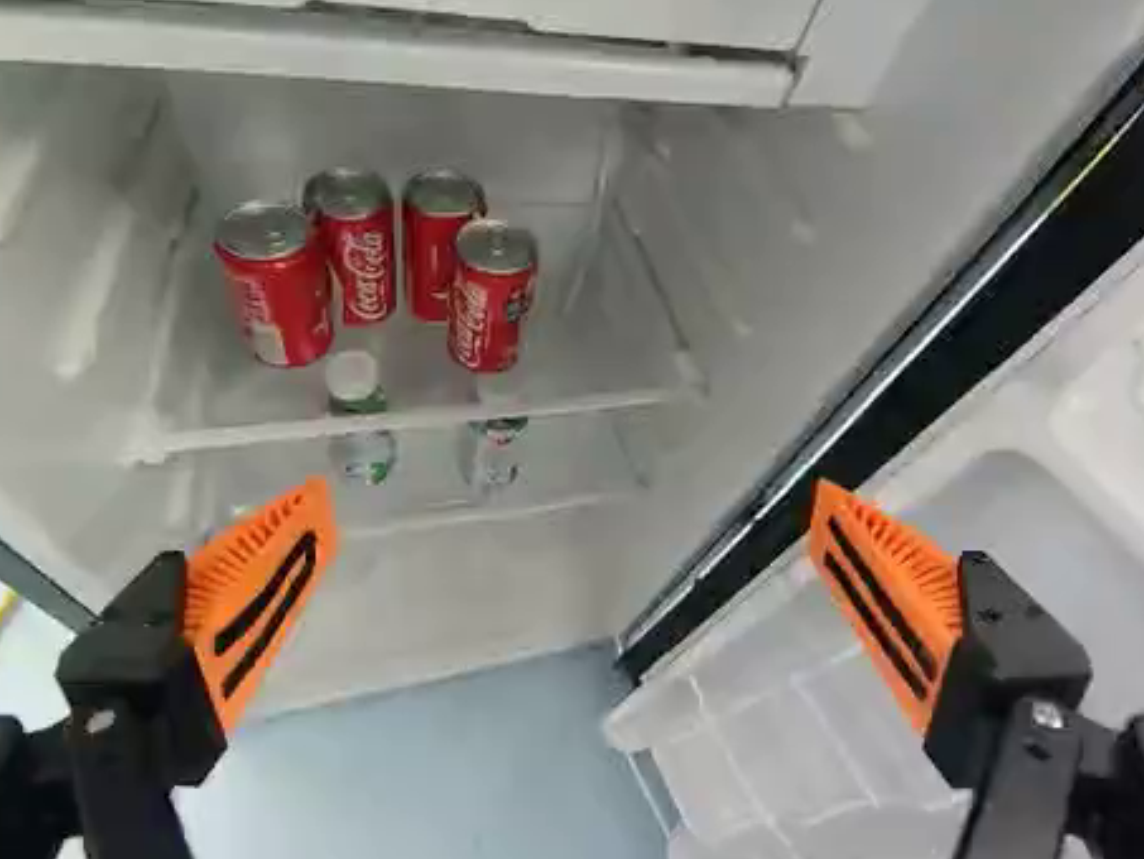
Ignoring the half of the frame that the fridge at (776, 21) is in, which half remains to look at, right or left? -> left
To bring the red can at (271, 248) toward the door-rack can at (443, 198), should the gripper drag it rightward in the image? -> yes
With x increasing rightward in the image, would sorting the list [the door-rack can at (443, 198), the red can at (271, 248)] by ascending x leave it unchanged? -> no
In a horizontally flipped, selfie-style version of this photo, is the fridge at (776, 21) on the right or left? -> left
